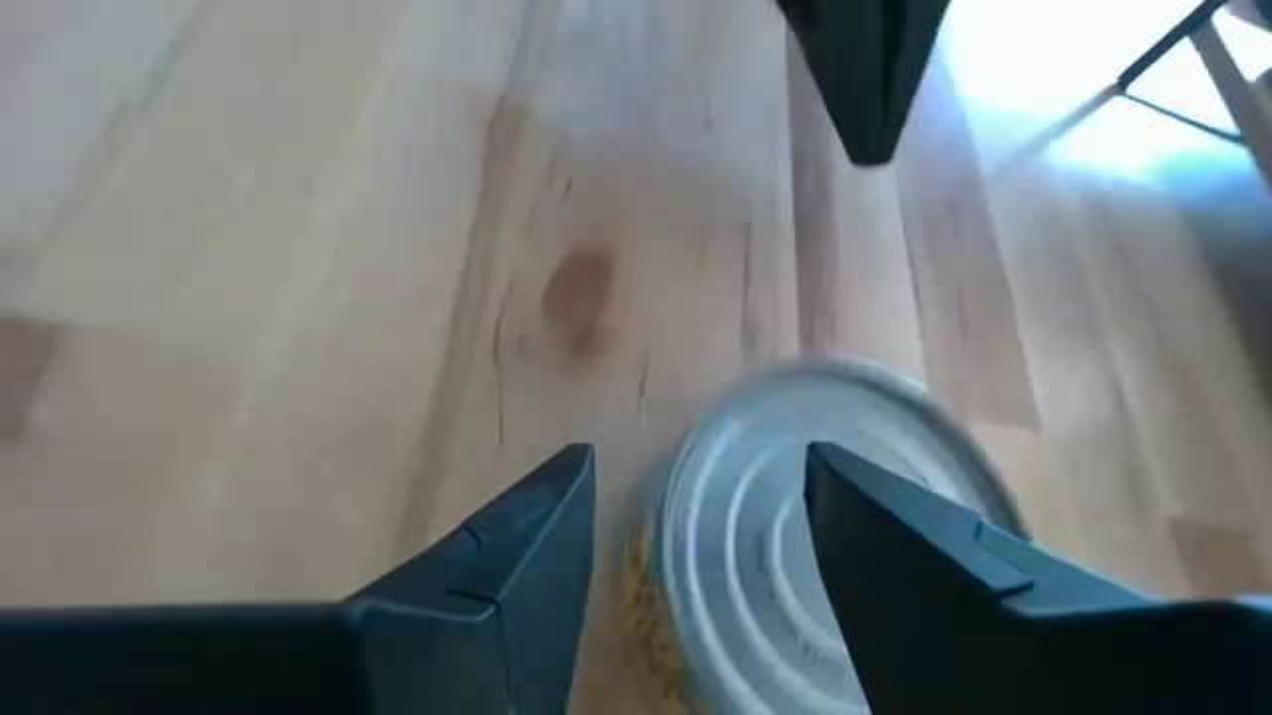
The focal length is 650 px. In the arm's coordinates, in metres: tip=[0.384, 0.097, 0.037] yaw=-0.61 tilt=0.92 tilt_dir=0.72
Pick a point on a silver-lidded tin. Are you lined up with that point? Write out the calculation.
Silver-lidded tin: pixel (726, 606)
Going straight down, the gripper lands at: (636, 530)
Offset right in the image ≈ 0.022 m
Offset up in the image ≈ -0.015 m
Image right, in the arm's axes = (cos(yaw), sin(yaw)) = (cos(-0.61), sin(-0.61)) = (0.820, -0.573)
Image up, in the arm's axes = (-sin(yaw), cos(yaw)) = (0.573, 0.820)
Move = offset right × image right + offset up × image up = 0.022 × (0.820, -0.573) + (-0.015) × (0.573, 0.820) = (0.009, -0.025) m
Target = tip + move = (0.384, 0.097) + (0.009, -0.025) = (0.393, 0.072) m
Distance to move = √(0.009² + (-0.025)²) = 0.027 m
Lined up (within 0.02 m)? 0.027 ≥ 0.02, so no
